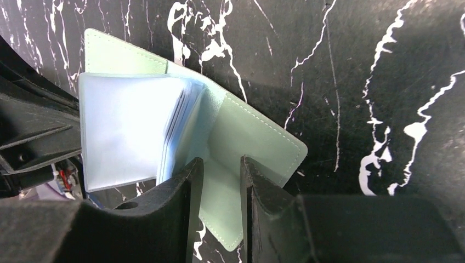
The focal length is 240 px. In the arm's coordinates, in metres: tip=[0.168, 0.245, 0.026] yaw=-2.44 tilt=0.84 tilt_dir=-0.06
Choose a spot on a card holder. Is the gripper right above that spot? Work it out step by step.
Card holder: at (234, 133)
Where the gripper would land: (231, 155)
Gap right in the picture ≈ 0.002 m
Gap up in the picture ≈ 0.016 m
Picture right, in the arm's axes = (cos(yaw), sin(yaw)) = (cos(-2.44), sin(-2.44)) = (-0.764, -0.645)
Picture up, in the arm's axes = (-sin(yaw), cos(yaw)) = (0.645, -0.764)
Move = gap right × picture right + gap up × picture up = 0.002 × (-0.764, -0.645) + 0.016 × (0.645, -0.764) = (0.009, -0.014) m
Target = tip + move = (0.168, 0.245) + (0.009, -0.014) = (0.177, 0.231) m
Distance to move = √(0.009² + (-0.014)²) = 0.017 m
Lined up (within 0.02 m)? 0.017 < 0.02, so yes
